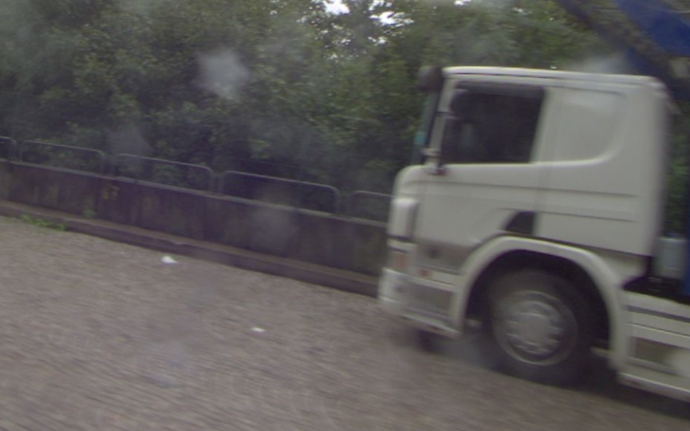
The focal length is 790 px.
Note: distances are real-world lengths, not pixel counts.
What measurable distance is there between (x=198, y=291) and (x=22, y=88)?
37.8 ft

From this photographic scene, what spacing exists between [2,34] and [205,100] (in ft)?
20.9

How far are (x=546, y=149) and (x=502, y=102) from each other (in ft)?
1.77

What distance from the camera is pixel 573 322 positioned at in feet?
23.5

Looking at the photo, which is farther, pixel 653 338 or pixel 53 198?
pixel 53 198

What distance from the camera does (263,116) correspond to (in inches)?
616

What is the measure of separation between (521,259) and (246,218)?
212 inches

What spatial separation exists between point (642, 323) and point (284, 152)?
9479mm

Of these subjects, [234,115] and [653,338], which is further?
[234,115]

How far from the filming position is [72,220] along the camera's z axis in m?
12.1

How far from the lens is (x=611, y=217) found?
7.06 meters

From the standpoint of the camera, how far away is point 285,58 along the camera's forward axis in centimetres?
1640

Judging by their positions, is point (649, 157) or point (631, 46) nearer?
point (649, 157)

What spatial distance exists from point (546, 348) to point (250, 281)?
406 centimetres

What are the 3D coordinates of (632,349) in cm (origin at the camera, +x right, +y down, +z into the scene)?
(222, 101, 700)

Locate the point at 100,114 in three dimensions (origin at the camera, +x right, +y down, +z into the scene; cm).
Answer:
(-567, -224, 1765)

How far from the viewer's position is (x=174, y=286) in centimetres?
865

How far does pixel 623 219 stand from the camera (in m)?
7.02

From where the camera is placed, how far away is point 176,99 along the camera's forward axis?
18.0 m

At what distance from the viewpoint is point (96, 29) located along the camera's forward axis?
1861cm

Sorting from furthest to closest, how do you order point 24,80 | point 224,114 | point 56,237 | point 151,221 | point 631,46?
point 24,80
point 224,114
point 151,221
point 56,237
point 631,46

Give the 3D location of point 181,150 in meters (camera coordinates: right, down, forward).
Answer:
(-3.40, -1.30, 16.08)

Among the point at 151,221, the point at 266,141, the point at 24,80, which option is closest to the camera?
the point at 151,221
